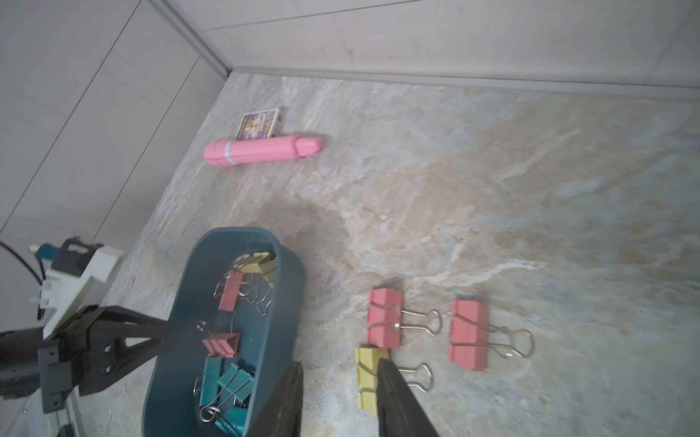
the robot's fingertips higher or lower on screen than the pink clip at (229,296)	lower
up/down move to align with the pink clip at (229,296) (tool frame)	down by 14 cm
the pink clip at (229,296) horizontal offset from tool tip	left by 15 cm
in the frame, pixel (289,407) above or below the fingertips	below
